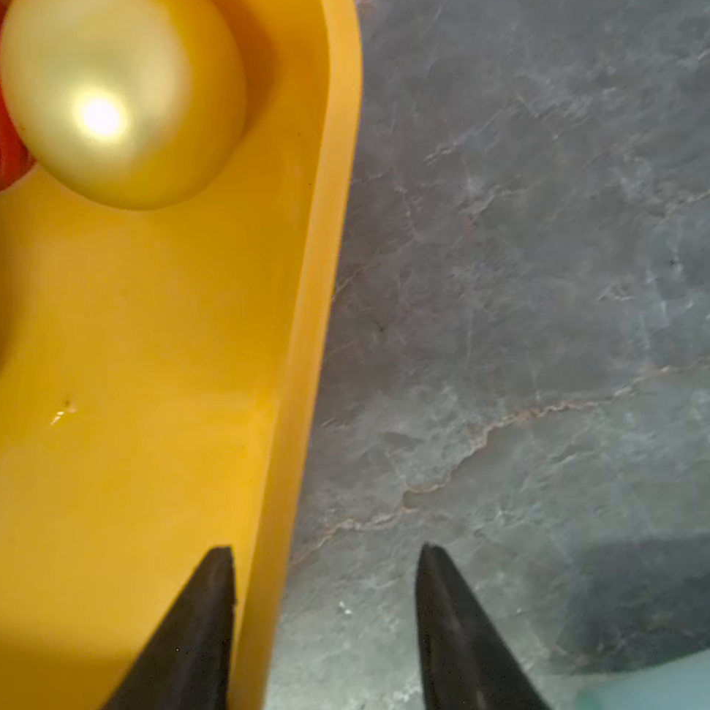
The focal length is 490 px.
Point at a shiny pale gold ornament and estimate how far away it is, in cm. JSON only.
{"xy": [121, 54], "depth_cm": 10.0}
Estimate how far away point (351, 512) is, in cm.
14.5
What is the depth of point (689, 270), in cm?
13.8
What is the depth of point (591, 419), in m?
0.139
